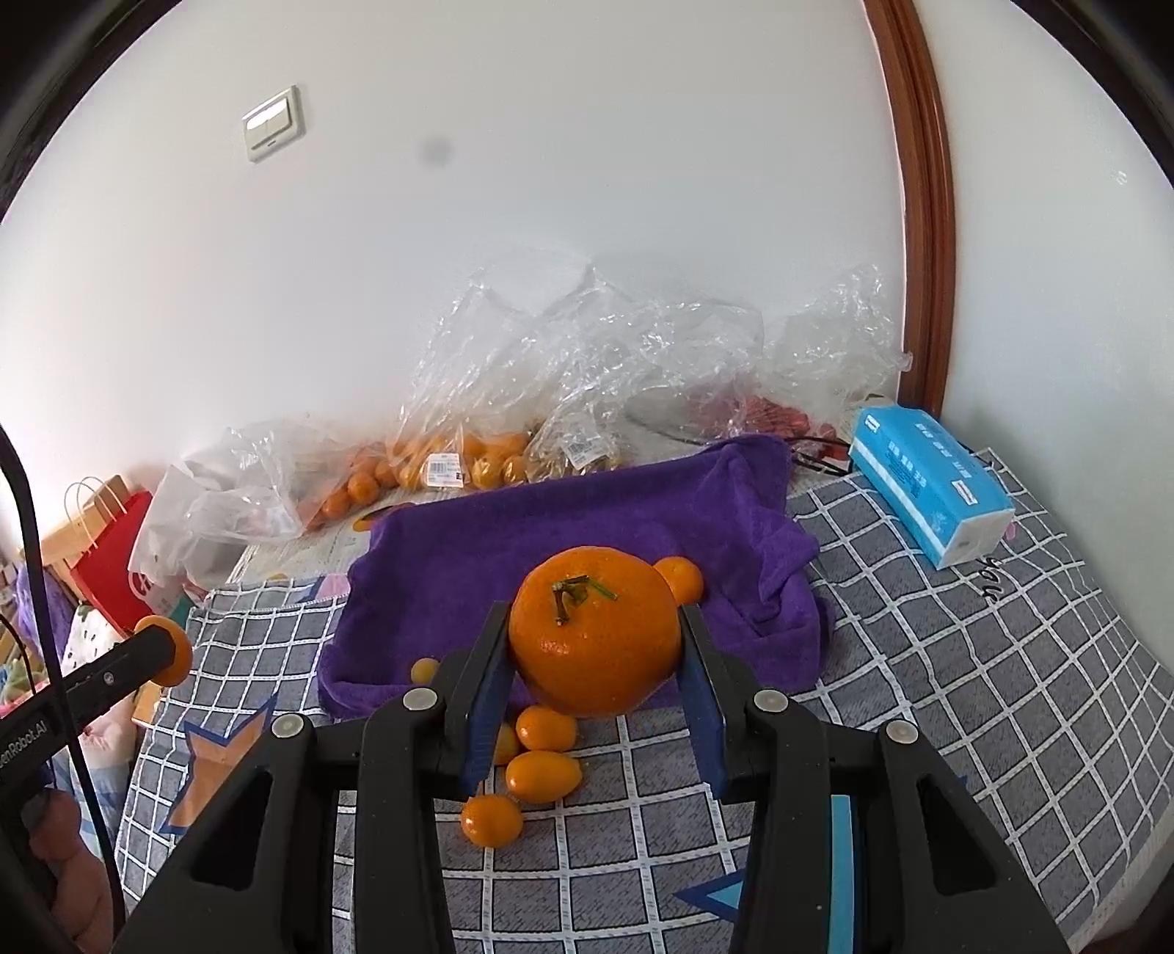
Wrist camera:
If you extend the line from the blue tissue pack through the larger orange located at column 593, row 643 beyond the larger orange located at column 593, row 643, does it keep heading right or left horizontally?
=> left
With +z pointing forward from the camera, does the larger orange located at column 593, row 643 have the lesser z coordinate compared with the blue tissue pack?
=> yes
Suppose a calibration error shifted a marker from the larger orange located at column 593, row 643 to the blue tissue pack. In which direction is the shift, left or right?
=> right
